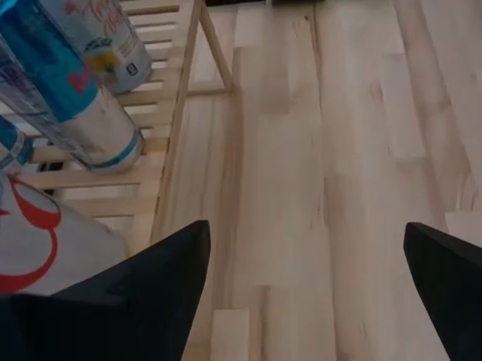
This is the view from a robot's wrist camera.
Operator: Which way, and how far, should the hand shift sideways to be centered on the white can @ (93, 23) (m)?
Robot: 0.151 m to the left
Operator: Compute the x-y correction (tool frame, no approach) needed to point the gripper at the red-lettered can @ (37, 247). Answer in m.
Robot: 0.123 m to the left and 0.022 m down
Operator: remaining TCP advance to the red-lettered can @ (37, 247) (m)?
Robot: 0.031 m
